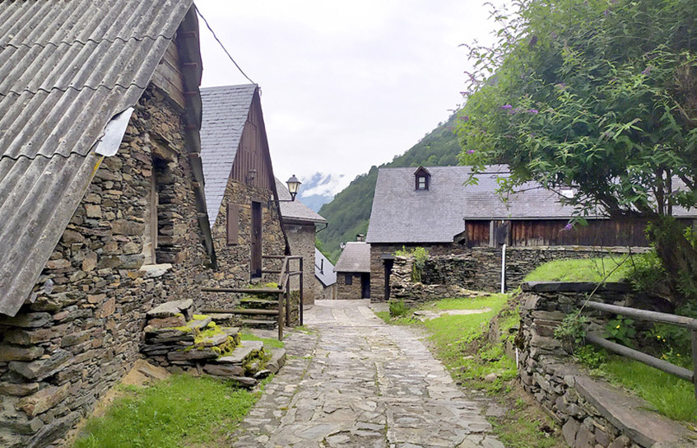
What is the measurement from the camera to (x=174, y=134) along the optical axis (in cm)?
720

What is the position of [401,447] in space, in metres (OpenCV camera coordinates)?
(0.52, 2.19, 4.19)

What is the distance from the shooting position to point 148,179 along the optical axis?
6.16 meters

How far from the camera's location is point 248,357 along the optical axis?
20.8 ft

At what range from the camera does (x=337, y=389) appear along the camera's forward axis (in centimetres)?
607

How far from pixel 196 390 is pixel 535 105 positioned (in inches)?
207

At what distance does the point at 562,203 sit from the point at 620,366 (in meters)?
1.89

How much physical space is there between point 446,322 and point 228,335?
6.54 meters

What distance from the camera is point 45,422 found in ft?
12.5

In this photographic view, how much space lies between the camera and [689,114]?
388cm

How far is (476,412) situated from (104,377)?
172 inches

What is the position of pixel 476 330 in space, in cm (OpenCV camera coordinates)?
(269, 224, 902)

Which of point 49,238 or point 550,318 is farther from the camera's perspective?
point 550,318

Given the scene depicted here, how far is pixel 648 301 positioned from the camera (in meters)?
4.80

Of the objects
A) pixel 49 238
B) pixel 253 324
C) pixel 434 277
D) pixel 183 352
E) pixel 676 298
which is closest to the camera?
pixel 49 238

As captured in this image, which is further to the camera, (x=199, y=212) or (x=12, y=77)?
(x=199, y=212)

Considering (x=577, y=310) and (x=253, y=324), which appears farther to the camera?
(x=253, y=324)

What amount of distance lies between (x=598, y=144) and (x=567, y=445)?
2.82m

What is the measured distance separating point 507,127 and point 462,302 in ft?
34.9

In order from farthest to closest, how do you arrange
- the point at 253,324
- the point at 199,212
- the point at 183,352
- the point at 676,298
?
the point at 253,324 → the point at 199,212 → the point at 183,352 → the point at 676,298

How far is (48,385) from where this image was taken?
3918 millimetres

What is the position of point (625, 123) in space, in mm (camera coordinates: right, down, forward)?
(2575, -936, 3977)

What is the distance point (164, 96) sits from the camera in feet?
22.3
